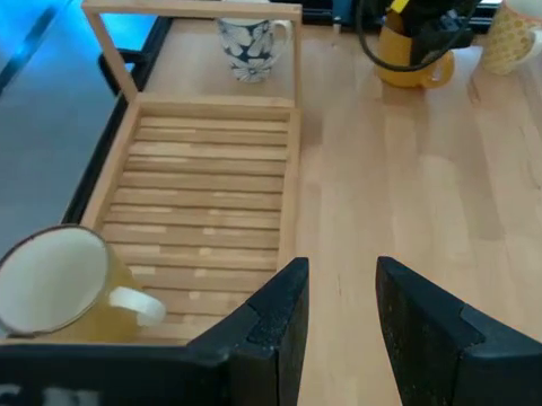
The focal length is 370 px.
The approach depth from the fingertips to the amber-yellow mug near (67, 297) is about 0.153 meters.
Taken left-right from the claw, the amber-yellow mug near (67, 297) is located 0.205 meters to the left.
The vertical component of the amber-yellow mug near (67, 297)'s offset from the gripper axis, in the wrist image, is 0.113 meters down.
